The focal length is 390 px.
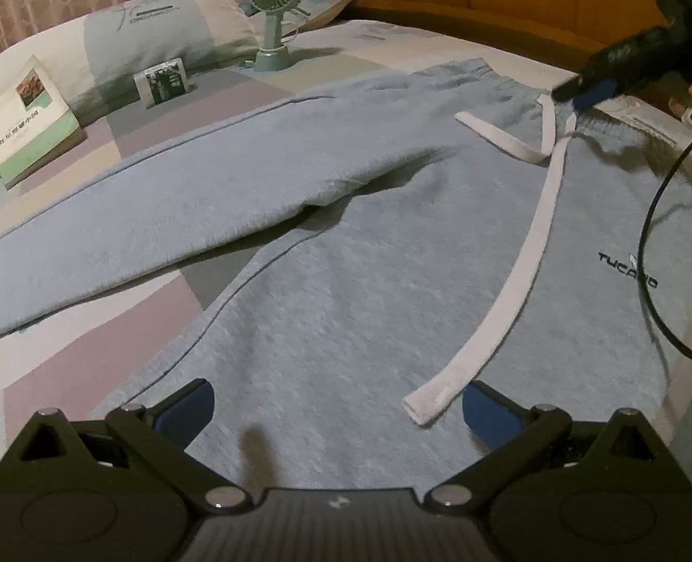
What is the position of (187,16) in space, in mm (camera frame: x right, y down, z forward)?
(-304, -521, 576)

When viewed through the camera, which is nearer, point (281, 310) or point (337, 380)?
point (337, 380)

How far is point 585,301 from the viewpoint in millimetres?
199

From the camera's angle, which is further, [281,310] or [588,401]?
[281,310]

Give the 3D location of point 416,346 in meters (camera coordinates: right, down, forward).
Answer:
(0.036, 0.033, 0.193)

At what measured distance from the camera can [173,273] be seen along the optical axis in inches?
9.95

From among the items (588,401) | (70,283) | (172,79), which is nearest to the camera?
(588,401)

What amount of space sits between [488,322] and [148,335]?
20.1 cm

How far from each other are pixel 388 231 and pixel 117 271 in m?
0.201

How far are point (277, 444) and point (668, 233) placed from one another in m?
0.322

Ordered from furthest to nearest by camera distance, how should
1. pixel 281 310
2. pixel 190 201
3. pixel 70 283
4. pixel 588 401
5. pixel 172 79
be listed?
pixel 172 79, pixel 190 201, pixel 70 283, pixel 281 310, pixel 588 401

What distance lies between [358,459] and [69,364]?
19.7 cm

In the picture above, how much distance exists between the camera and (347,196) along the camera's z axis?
0.274m

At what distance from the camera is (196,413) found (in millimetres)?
123

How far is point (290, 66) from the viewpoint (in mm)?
591

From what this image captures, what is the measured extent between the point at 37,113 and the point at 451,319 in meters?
0.728

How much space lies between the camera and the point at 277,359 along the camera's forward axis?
19.4 centimetres

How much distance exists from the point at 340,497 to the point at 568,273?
8.50 inches

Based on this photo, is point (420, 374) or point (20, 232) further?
point (20, 232)

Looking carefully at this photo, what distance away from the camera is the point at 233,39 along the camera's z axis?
0.606m

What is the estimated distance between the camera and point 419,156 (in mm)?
291

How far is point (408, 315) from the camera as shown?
20.6 cm

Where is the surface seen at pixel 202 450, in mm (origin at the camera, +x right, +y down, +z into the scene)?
(-68, 79, 160)
